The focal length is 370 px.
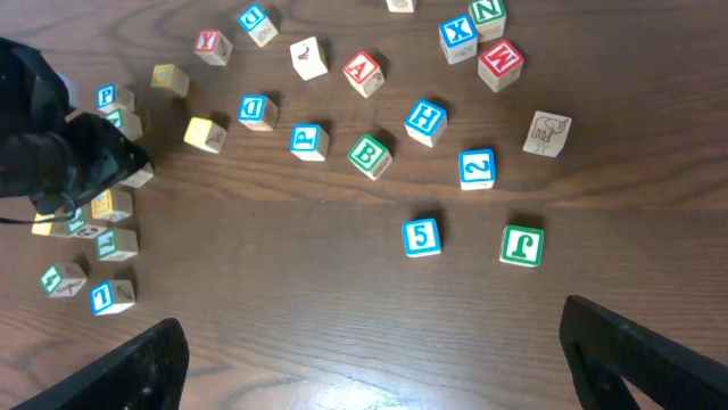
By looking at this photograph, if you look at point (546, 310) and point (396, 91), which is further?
point (396, 91)

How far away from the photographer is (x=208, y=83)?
18.61 inches

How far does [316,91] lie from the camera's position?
0.427 m

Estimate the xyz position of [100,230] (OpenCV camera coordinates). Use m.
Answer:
(-0.329, 0.035, 0.463)

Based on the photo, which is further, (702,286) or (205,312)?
(205,312)

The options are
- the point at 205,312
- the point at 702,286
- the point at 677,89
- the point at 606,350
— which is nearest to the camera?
the point at 606,350

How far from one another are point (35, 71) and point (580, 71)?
470 mm

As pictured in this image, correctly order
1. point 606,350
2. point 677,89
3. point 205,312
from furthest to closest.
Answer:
point 205,312
point 677,89
point 606,350

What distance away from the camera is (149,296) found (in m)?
0.433

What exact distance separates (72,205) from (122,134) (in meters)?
0.086

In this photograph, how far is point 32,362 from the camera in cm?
45.9

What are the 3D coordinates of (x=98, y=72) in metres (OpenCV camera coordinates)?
(-0.381, -0.190, 0.530)

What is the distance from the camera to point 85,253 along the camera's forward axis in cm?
47.3

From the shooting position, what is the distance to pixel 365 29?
0.427m

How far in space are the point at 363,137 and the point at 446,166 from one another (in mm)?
88

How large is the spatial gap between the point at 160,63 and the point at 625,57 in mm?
548

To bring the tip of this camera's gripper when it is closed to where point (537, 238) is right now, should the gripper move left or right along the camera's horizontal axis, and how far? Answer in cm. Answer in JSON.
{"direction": "right", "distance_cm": 14.7}

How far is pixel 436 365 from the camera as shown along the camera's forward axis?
0.334m

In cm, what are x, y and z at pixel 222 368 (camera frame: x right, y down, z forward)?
(-14.7, 17.5, 38.9)

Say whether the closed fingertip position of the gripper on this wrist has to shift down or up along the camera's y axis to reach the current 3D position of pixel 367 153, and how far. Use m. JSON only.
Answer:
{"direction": "up", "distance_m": 0.083}

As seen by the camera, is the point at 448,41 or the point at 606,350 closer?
the point at 606,350

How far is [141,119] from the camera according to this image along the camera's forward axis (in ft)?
1.614

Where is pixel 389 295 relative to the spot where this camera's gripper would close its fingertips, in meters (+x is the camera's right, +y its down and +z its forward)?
(0.028, 0.055, 0.264)

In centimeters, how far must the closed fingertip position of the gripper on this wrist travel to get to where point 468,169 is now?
26.6

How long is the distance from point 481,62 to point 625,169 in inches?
6.35

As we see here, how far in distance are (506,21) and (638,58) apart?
12.8cm

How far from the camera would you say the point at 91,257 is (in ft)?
1.537
